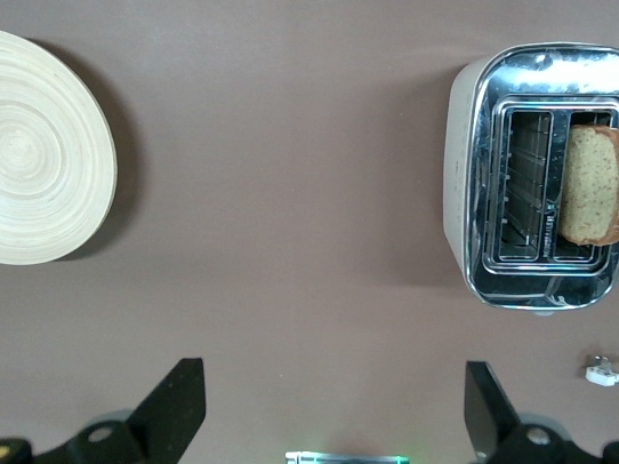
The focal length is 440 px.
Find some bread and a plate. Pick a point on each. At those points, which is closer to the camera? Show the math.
Bread: pixel (600, 188), depth ~ 37.2 cm
Plate: pixel (57, 145), depth ~ 56.9 cm
Compare the depths: 37.2 < 56.9
Answer: bread
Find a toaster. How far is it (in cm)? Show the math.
Location: (516, 102)
Opposite edges: (527, 308), (553, 43)
Size in pixels = sqrt((553 - 527)**2 + (308 - 43)**2) = 266 px
Actual size ~ 24.1 cm
Distance from the camera = focal length * actual size / size in pixels = 440 * 24.1 / 266 = 39.9 cm
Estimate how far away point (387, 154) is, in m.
0.576
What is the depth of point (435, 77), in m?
0.550
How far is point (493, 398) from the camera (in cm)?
12.2
